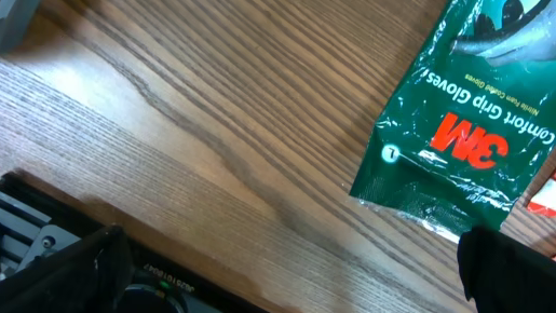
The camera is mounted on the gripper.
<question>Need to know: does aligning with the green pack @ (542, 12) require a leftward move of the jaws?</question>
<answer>Nope.</answer>
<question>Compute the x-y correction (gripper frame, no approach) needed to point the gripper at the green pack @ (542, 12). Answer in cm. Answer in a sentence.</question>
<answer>Shift 16.6 centimeters right and 3.4 centimeters up.</answer>
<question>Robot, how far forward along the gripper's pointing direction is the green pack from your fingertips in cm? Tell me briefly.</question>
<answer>17.4 centimeters forward.</answer>
